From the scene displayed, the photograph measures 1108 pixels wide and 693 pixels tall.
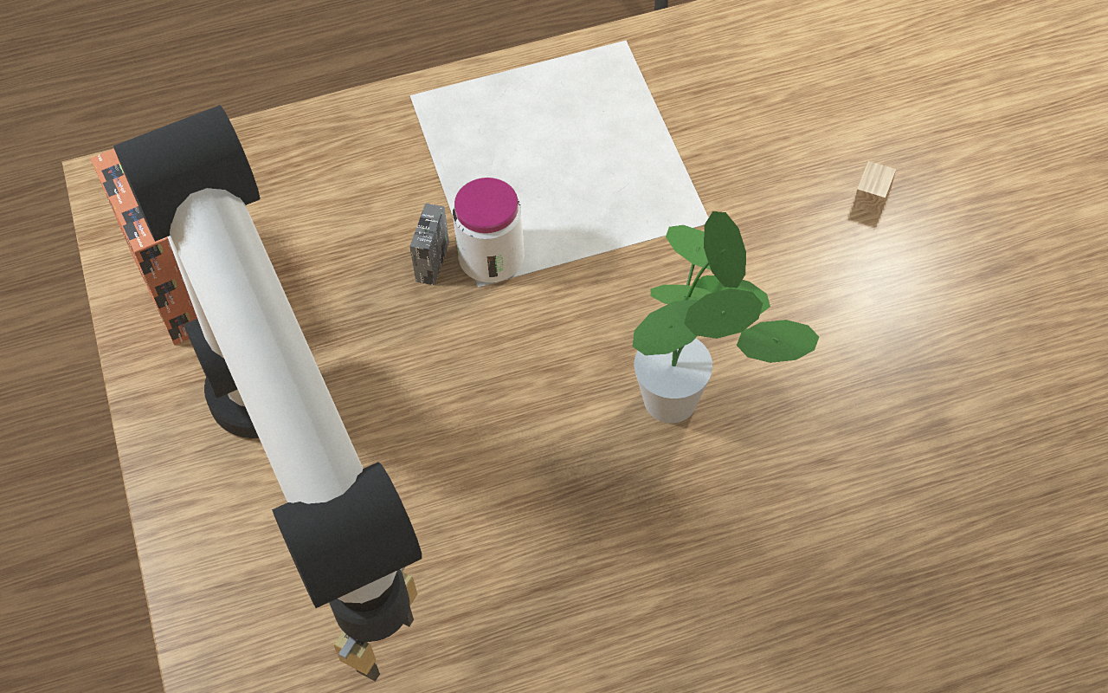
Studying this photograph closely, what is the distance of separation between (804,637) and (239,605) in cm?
66.0

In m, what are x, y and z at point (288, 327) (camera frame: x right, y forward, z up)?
(-0.244, 1.441, 0.017)

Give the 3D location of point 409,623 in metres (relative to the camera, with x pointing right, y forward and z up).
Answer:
(-0.153, 1.664, -0.294)

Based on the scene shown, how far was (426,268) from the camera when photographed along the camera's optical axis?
6.707 feet

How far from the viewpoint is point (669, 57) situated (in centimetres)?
227.8

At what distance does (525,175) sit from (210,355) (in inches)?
21.78

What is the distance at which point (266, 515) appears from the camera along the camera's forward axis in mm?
1900

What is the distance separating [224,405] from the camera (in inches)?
76.49

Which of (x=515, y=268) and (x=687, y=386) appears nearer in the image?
(x=687, y=386)

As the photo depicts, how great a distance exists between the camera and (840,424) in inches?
76.71

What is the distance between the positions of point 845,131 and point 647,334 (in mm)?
633

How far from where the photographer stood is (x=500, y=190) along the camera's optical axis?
6.558ft

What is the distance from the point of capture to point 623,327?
203.2 cm

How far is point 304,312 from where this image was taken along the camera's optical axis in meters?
2.056

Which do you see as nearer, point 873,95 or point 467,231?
point 467,231

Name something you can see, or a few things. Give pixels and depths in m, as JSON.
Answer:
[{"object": "block", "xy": [874, 188], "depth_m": 2.093}]

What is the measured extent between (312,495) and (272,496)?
1.729 ft

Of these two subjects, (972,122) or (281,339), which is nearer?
(281,339)
